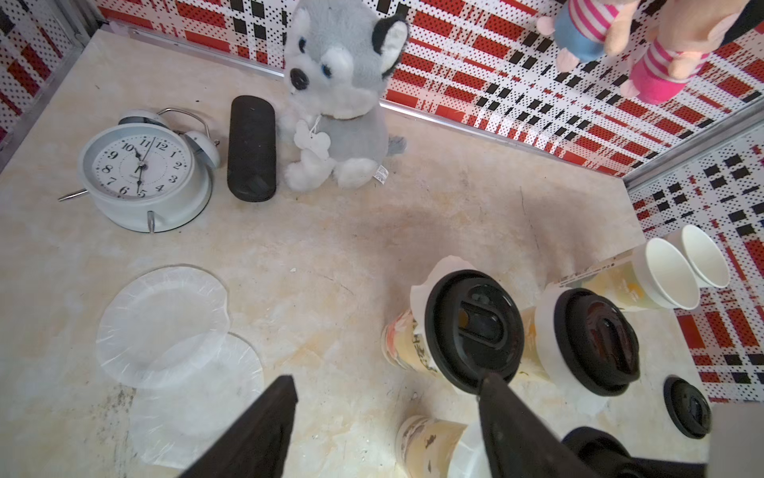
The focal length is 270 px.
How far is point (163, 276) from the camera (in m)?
0.308
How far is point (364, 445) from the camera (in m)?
0.312
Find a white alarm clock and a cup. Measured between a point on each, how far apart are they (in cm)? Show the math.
White alarm clock: at (141, 166), depth ≈ 30.2 cm
Cup: at (646, 277), depth ≈ 33.3 cm
Gap in the image plane ≈ 61.0 cm
Depth gap = 33.3 - 30.2 = 3.1 cm
Straight-line distance = √(gap in the image plane² + depth gap²) = √(61.0² + 3.1²) = 61.1 cm
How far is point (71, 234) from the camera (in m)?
0.298
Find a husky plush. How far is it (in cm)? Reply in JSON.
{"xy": [343, 48], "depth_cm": 25.6}
